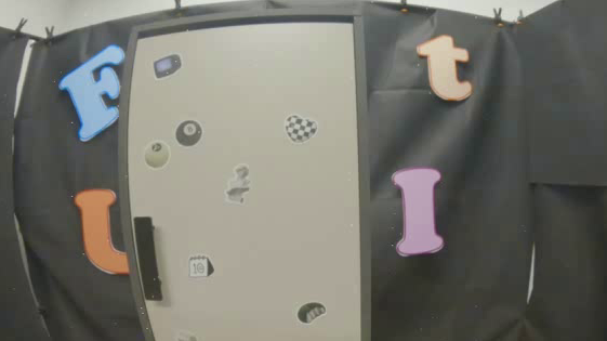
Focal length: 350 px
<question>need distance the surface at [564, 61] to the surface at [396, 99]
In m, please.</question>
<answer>0.68</answer>
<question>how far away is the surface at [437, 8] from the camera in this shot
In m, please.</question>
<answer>1.27</answer>
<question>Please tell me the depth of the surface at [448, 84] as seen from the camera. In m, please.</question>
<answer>1.23</answer>
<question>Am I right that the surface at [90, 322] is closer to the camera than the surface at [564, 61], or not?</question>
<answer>no</answer>
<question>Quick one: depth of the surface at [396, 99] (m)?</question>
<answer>1.22</answer>
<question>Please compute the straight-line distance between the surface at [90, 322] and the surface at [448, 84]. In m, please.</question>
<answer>1.80</answer>
